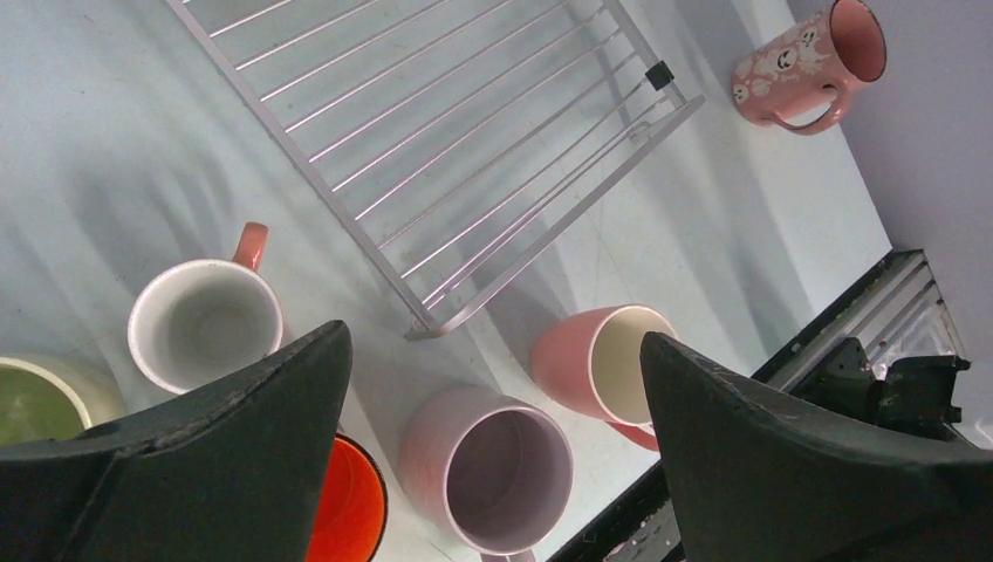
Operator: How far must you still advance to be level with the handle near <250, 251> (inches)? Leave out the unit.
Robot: 4
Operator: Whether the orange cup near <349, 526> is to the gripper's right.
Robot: No.
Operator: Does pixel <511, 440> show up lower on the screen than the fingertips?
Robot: Yes.
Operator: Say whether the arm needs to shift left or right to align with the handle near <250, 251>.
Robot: left
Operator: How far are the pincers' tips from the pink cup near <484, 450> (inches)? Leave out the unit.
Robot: 10
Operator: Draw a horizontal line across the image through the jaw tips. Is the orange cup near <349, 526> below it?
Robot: Yes.
